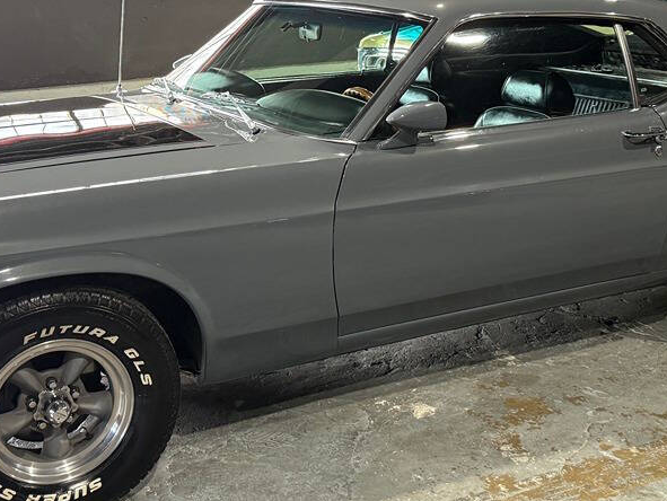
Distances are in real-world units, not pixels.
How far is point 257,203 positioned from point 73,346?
666 millimetres

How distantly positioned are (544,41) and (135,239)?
1894 mm

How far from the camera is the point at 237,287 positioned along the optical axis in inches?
111

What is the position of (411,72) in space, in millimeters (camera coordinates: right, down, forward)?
(255, -586, 3106)

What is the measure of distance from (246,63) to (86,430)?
1.66 m

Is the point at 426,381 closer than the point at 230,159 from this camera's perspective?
No

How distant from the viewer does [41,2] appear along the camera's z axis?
10.2 metres

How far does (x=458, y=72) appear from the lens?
352cm

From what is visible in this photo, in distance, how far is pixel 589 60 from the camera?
3.77 m

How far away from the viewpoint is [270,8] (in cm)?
386

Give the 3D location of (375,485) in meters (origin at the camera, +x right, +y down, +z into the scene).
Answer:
(0.13, 0.73, 2.99)

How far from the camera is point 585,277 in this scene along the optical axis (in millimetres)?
3552

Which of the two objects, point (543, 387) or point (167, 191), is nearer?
point (167, 191)

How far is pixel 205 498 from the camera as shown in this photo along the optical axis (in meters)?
2.91

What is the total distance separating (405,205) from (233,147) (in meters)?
0.58

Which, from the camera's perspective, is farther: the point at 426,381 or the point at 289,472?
the point at 426,381

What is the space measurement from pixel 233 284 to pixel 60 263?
52 cm

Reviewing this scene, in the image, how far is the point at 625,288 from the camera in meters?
3.74

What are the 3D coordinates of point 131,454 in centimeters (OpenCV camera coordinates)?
(-60, 60, 280)

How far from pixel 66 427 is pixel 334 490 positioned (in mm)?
841

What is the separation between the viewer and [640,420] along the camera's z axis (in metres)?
3.44
